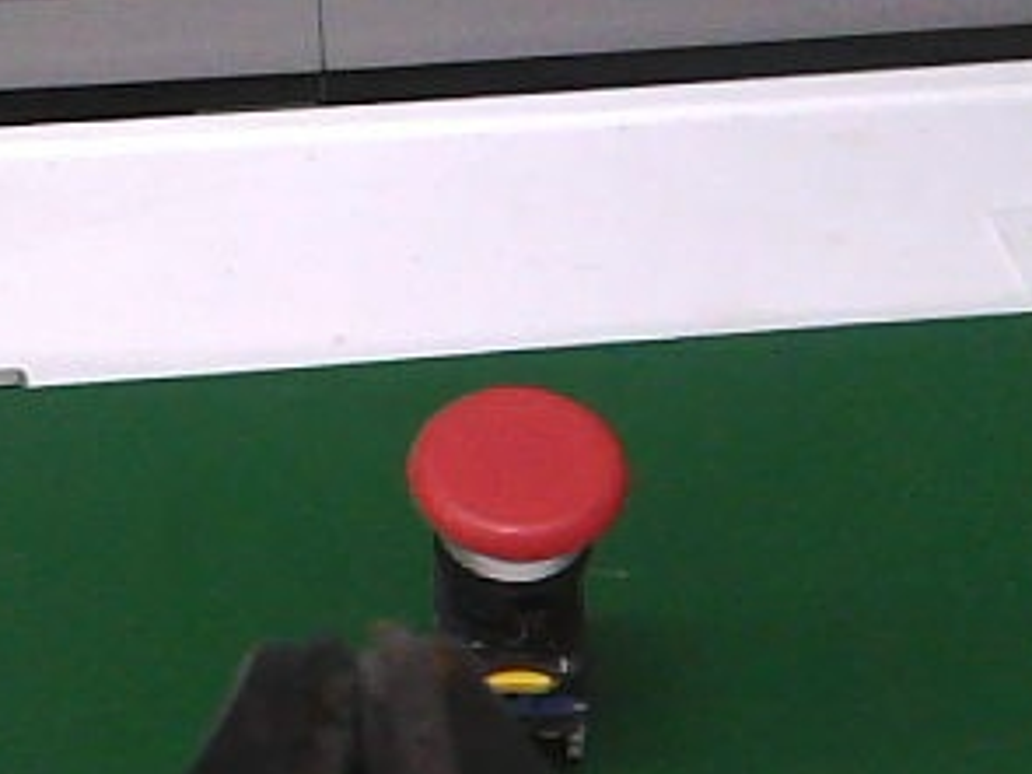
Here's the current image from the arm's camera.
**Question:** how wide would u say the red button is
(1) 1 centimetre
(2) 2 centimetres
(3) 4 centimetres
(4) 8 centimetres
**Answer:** (3) 4 centimetres

